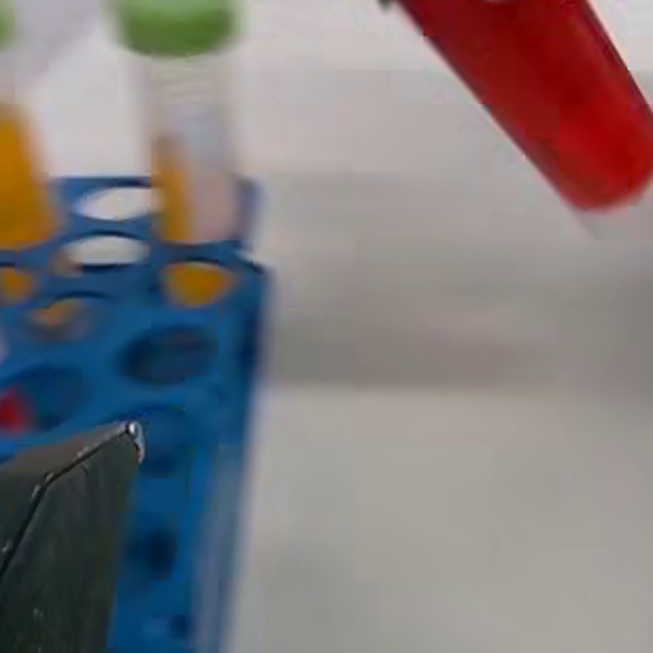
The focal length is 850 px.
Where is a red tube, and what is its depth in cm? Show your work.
Position in the image: (537, 58)
Edge pixels: (477, 95), (588, 2)
Size in pixels = √((588 - 477)² + (95 - 2)²) = 145 px
True size ≈ 2.9 cm
Distance from the camera = focal length · true size / size in pixels = 850 · 2.9 / 145 = 17.0 cm
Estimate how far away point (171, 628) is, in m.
0.165
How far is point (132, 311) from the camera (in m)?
0.239
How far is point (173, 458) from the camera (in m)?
0.199
